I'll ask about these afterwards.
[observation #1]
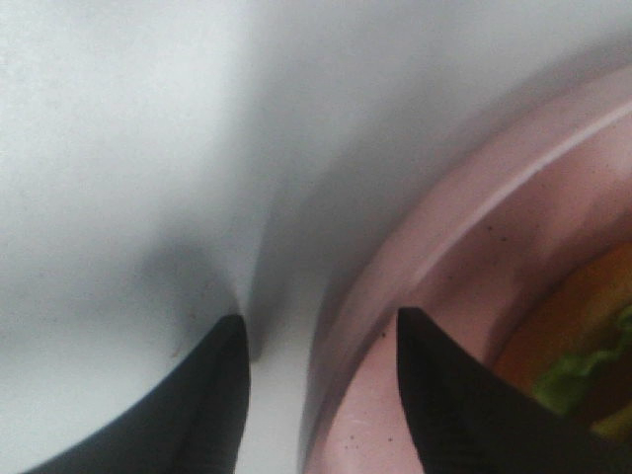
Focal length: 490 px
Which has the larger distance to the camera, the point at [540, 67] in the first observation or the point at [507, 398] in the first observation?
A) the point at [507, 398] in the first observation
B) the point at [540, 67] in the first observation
B
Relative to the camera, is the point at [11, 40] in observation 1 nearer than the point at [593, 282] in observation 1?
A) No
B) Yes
B
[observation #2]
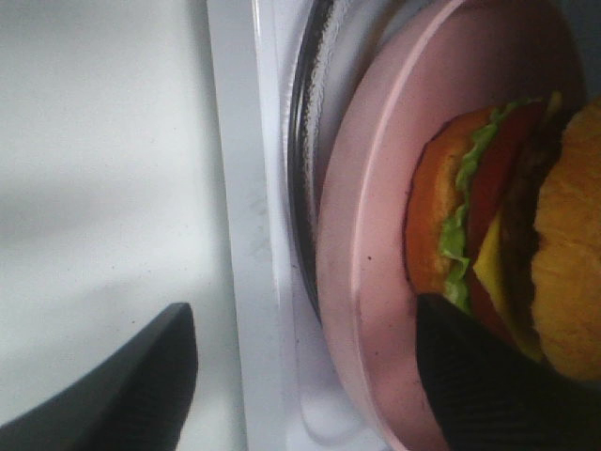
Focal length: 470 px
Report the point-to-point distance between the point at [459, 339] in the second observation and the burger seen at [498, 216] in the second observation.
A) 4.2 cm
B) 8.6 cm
B
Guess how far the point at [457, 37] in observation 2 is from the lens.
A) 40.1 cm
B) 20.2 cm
B
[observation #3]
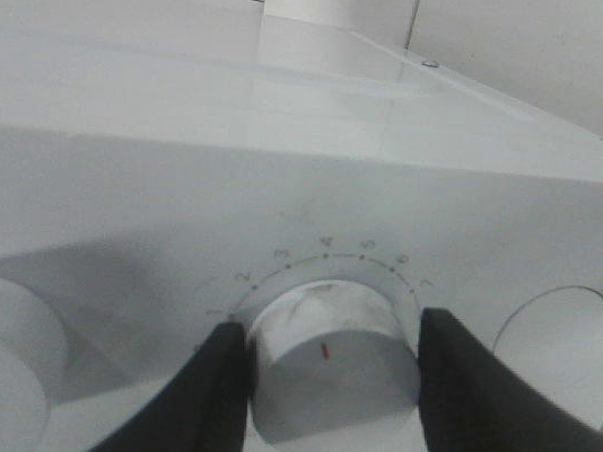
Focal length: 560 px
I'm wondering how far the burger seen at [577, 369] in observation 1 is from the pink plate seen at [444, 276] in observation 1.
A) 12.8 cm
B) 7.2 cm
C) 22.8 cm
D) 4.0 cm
D
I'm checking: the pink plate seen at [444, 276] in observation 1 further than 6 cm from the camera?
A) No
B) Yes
B
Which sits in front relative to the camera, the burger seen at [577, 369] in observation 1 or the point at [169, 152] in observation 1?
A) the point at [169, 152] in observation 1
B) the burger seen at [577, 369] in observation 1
A
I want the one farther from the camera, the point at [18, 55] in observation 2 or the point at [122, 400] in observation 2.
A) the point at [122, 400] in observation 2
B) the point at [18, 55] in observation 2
B
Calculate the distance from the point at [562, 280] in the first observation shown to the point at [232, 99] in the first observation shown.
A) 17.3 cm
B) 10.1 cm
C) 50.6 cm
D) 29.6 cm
B
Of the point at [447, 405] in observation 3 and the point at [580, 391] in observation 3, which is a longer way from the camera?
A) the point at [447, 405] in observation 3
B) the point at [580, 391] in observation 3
B
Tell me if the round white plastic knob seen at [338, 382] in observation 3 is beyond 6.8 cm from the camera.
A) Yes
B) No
A
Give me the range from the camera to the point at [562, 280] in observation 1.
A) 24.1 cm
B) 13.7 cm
B
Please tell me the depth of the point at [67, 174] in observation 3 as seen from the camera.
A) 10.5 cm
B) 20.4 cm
A
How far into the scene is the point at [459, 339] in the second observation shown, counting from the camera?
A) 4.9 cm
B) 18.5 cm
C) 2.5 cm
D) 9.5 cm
D
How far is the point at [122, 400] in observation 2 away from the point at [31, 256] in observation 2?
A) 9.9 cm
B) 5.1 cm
A
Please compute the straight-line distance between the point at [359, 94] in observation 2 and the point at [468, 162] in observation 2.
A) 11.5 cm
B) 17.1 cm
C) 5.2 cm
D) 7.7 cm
C
